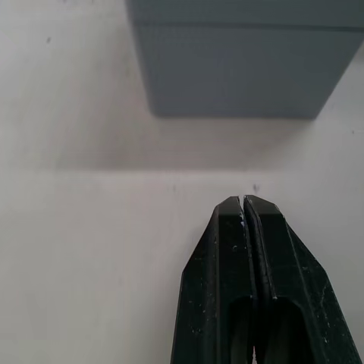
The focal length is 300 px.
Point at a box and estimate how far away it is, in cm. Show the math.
Location: (252, 61)
Edge pixels: (139, 60), (351, 60)
Apparent span = 351 - 139 = 212 px
Real span ≈ 6.8 cm
Depth = focal length · real span / apparent span = 300 · 6.8 / 212 = 9.6 cm
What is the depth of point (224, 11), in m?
0.080
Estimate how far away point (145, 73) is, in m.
0.099
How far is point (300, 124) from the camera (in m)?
0.122
